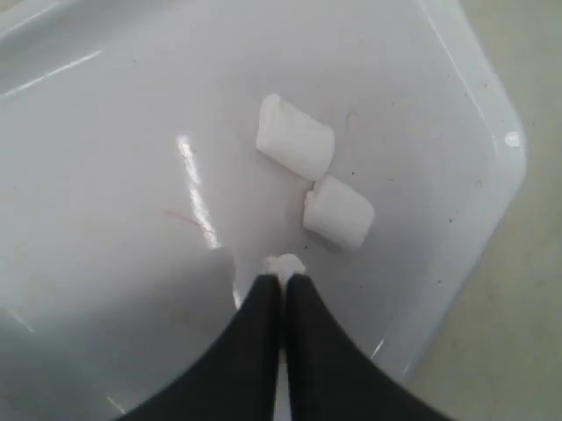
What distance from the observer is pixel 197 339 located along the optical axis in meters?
0.152

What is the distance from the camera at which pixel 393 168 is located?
0.700ft

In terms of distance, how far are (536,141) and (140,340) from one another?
0.277 metres

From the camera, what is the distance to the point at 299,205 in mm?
180

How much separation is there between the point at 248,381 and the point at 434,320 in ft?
0.550

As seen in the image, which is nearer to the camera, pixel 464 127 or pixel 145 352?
pixel 145 352

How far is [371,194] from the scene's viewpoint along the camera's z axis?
204mm

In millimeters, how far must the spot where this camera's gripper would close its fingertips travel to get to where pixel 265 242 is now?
52

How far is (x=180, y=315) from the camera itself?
14.9 cm

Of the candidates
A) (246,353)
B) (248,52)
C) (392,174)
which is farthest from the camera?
(392,174)

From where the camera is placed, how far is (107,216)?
0.458 feet

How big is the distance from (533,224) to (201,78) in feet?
0.775

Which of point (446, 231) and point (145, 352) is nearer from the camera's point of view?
point (145, 352)

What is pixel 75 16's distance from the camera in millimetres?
133

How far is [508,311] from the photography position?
0.259 m

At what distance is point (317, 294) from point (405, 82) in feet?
0.511

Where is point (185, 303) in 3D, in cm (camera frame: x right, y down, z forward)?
(-3.3, 3.9, 15.1)

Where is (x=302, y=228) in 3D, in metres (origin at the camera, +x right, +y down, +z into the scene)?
(0.009, 0.016, 0.180)

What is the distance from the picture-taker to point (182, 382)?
68 millimetres

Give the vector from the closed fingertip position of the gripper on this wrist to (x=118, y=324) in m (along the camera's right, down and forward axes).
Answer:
(-0.053, 0.011, 0.019)

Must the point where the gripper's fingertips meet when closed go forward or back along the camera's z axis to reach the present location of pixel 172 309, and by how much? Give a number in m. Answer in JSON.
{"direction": "forward", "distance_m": 0.028}

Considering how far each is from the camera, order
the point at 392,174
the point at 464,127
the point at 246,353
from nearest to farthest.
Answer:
the point at 246,353 → the point at 392,174 → the point at 464,127

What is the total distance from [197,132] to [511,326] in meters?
0.220

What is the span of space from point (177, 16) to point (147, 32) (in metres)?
0.014

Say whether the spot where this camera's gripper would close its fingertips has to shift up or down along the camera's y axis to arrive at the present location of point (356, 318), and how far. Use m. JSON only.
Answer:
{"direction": "down", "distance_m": 0.025}

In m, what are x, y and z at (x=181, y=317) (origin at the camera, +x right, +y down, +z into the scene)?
(-0.034, 0.044, 0.149)
